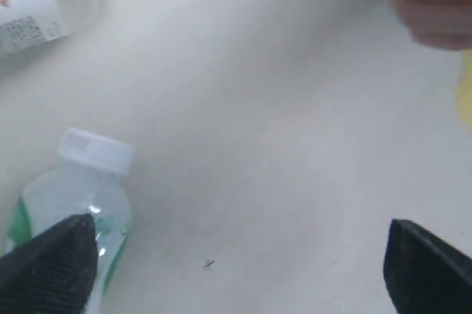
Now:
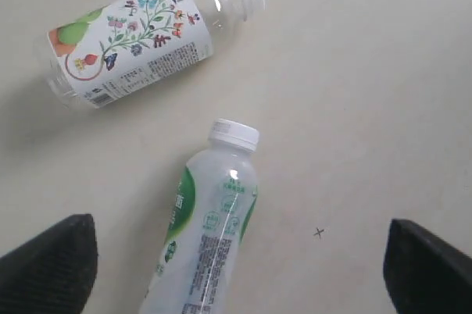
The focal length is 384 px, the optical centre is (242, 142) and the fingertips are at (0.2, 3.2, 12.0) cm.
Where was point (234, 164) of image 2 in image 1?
[93, 194]
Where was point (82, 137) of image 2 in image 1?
out of view
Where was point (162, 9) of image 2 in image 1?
out of view
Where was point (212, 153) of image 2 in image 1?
[61, 178]
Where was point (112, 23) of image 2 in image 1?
out of view
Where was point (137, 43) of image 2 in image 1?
out of view
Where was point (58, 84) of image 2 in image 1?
out of view
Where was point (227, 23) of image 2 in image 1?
out of view
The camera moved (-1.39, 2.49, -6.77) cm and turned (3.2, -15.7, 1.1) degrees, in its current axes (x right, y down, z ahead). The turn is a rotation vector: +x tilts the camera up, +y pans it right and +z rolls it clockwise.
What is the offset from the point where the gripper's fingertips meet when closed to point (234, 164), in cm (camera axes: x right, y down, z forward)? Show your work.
Same point in image 1: (93, 194)
Lens distortion: small
With the camera's turn undone = (93, 194) rotated by (-3.2, 15.7, -1.1) degrees = (205, 214)
Shift in y = 214 - 164 = 50 px
Pixels from centre = 214 - 142 = 72 px
Depth = (focal length * move down - pixels from centre * move ahead) / shift = (384 * 2.49 - 72 * (-6.77)) / 50 = (956.16 - (-487.44)) / 50 = 1443.6 / 50 = 28.9 cm
Right of the camera = (x - centre x) * depth / focal length = (234 - 242) * 28.9 / 384 = -0.6 cm
Down from the camera = (y - centre y) * depth / focal length = (164 - 142) * 28.9 / 384 = 1.7 cm
Offset = (right, down, depth) - fingertips = (-0.6, 1.7, 28.9) - (0.2, 3.2, 12.0) = (-0.8, -1.5, 16.9) cm
Between the fingers? no
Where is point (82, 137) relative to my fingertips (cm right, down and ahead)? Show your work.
Same point in image 1: out of view, so can't triangulate
Estimated depth ~ 34.2 cm
Right of the camera ~ -14.1 cm
Down from the camera ~ -0.4 cm
Offset = (right, down, depth) - fingertips = (-14.1, -0.4, 34.2) - (0.2, 3.2, 12.0) = (-14.3, -3.6, 22.2) cm
Between the fingers? no
